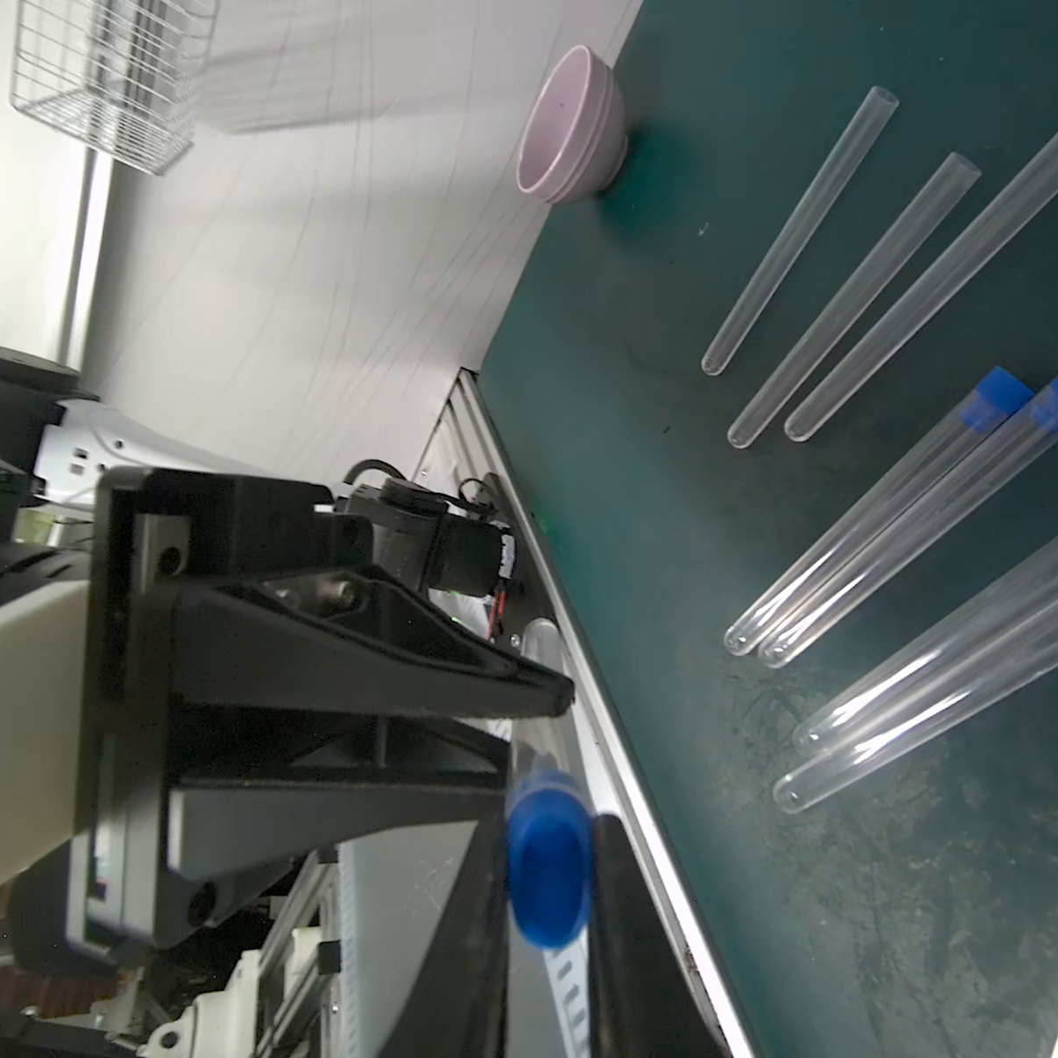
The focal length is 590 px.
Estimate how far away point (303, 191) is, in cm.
58.6
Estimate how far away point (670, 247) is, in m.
0.428
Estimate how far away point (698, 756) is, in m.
0.305
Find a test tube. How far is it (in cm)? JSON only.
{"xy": [869, 119], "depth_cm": 30.6}
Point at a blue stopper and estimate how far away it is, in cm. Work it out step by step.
Position in the image: (547, 817)
Edge pixels: (508, 867), (592, 865)
Span in pixels = sqrt((592 - 508)^2 + (867 - 865)^2) = 84 px
True span: about 1.2 cm
Depth = focal length * true span / span in pixels = 590 * 1.2 / 84 = 8.4 cm
